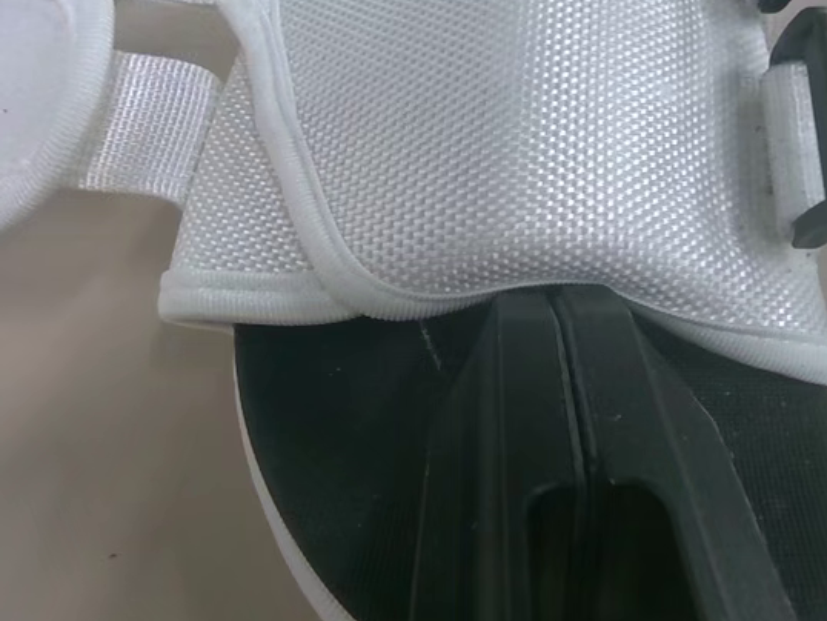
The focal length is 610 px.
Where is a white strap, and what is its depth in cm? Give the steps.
Position in the image: (148, 139)
Opposite edges: (123, 192), (166, 59)
Span in the image = √((166 - 123)² + (192 - 59)²) = 140 px
Actual span ≈ 2.6 cm
Distance = focal length × actual span / span in the image = 610 × 2.6 / 140 = 11.3 cm
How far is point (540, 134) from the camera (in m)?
0.090
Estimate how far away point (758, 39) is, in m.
0.108
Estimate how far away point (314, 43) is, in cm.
10.8
